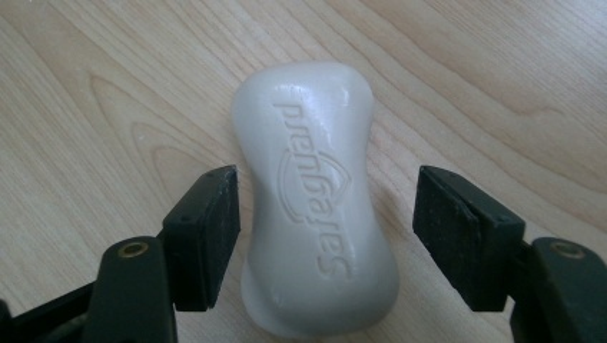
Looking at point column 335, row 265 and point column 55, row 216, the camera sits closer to point column 335, row 265.
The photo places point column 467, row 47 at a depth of 0.13 meters.
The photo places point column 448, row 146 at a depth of 0.13 meters.
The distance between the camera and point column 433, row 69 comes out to 0.13 meters.
